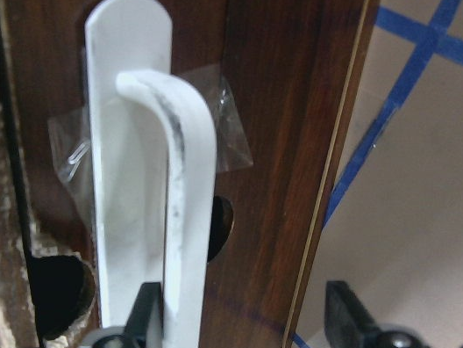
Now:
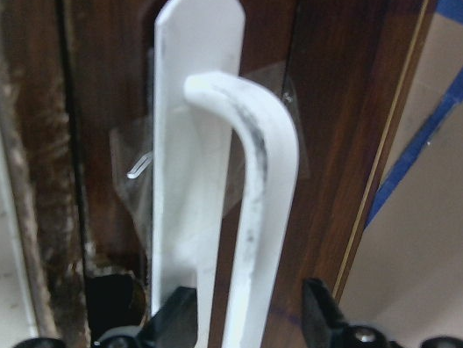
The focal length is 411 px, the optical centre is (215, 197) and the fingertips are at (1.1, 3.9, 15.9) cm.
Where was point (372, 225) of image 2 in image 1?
[329, 224]
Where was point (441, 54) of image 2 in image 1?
[381, 63]
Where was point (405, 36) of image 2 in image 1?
[345, 46]
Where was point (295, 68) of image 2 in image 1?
[229, 71]
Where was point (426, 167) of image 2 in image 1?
[374, 168]
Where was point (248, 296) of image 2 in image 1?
[180, 270]
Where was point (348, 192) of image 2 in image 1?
[300, 192]
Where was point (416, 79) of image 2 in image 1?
[360, 87]
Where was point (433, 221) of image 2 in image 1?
[382, 219]
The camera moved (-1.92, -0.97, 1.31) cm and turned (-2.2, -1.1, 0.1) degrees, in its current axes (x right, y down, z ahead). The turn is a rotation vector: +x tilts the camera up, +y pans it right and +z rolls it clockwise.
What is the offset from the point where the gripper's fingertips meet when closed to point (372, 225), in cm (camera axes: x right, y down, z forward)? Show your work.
Same point in image 1: (329, 224)
Lens distortion: small
With the camera's turn undone = (329, 224) rotated by (2.2, 1.1, -0.1) degrees = (337, 208)
Disparity in x = 337 - 372 = -35 px
Pixels from centre = 337 - 215 = 122 px
Depth = (focal length * move right - pixels from centre * move ahead) / disparity = (411 * (-1.92) - 122 * 1.31) / (-35) = (-789.12 - 159.82) / (-35) = -948.94 / (-35) = 27.1 cm
Right of the camera = (x - centre x) * depth / focal length = (372 - 215) * 27.1 / 411 = 10.4 cm
Down from the camera = (y - centre y) * depth / focal length = (225 - 197) * 27.1 / 411 = 1.8 cm
Offset = (right, down, depth) - fingertips = (10.4, 1.8, 27.1) - (1.1, 3.9, 15.9) = (9.3, -2.1, 11.2) cm
Would closing now pinch that exact spot? no
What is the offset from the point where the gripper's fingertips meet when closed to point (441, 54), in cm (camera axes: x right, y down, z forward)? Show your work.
Same point in image 1: (381, 63)
Lens distortion: small
With the camera's turn undone = (381, 63) rotated by (2.2, 1.1, -0.1) degrees = (392, 44)
Disparity in x = 392 - 441 = -49 px
Pixels from centre = 392 - 215 = 177 px
Depth = (focal length * move right - pixels from centre * move ahead) / disparity = (411 * (-1.92) - 177 * 1.31) / (-49) = (-789.12 - 231.87) / (-49) = -1020.99 / (-49) = 20.8 cm
Right of the camera = (x - centre x) * depth / focal length = (441 - 215) * 20.8 / 411 = 11.4 cm
Down from the camera = (y - centre y) * depth / focal length = (54 - 197) * 20.8 / 411 = -7.2 cm
Offset = (right, down, depth) - fingertips = (11.4, -7.2, 20.8) - (1.1, 3.9, 15.9) = (10.3, -11.1, 4.9) cm
Would closing now pinch that exact spot? no
